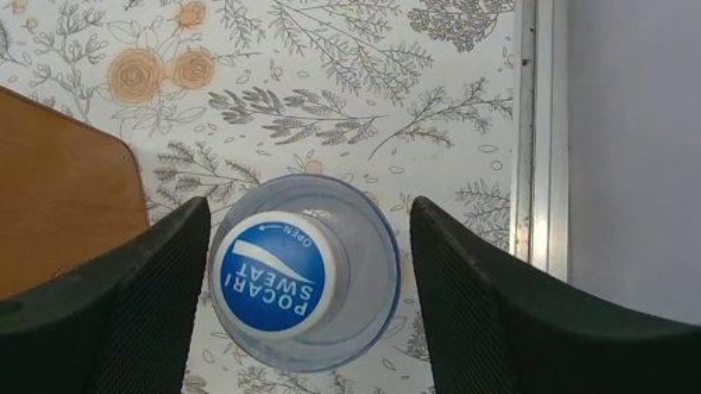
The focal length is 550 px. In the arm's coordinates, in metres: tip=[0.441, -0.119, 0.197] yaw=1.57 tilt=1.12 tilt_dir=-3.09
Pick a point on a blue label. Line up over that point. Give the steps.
Blue label: at (274, 266)
Where the gripper would land: (308, 210)
Error right in the picture ≈ -0.005 m
Error up in the picture ≈ -0.016 m
Picture right, in the arm's axes = (cos(yaw), sin(yaw)) = (cos(1.57), sin(1.57)) = (0.001, 1.000)
Picture up, in the arm's axes = (-sin(yaw), cos(yaw)) = (-1.000, 0.001)
Move = error right × picture right + error up × picture up = -0.005 × (0.001, 1.000) + (-0.016) × (-1.000, 0.001) = (0.016, -0.005) m
Target = tip + move = (0.441, -0.119) + (0.016, -0.005) = (0.457, -0.124) m
Distance to move = √(0.016² + (-0.005)²) = 0.017 m
Lined up to begin with (within 0.02 m)? 0.017 < 0.02, so yes
